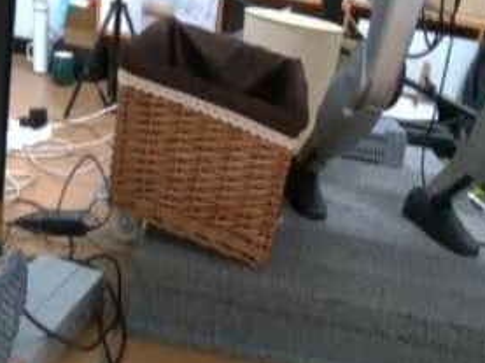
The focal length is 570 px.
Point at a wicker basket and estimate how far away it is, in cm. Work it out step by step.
Position in the image: (202, 170)
Edge pixels: (116, 140), (280, 203)
Size in pixels = √((280 − 116)² + (203 − 140)²) = 176 px
Real size ≈ 28.6 cm
Depth = focal length × real size ÷ size in pixels = 570 × 28.6 ÷ 176 = 92.6 cm
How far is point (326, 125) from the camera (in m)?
1.110
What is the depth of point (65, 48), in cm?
231.5
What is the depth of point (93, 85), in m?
2.351
